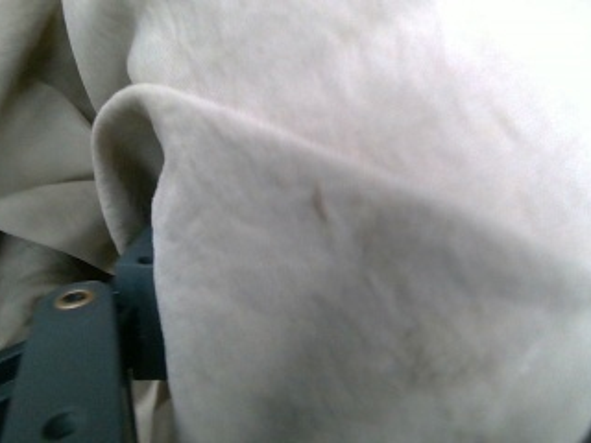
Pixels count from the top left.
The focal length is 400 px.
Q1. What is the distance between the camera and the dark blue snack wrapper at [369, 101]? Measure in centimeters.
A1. I don't see a dark blue snack wrapper.

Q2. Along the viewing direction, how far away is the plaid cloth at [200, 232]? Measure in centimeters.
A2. I can't tell, because I don't see any plaid cloth.

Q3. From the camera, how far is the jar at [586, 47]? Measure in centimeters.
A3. I don't see the jar anywhere in the frame.

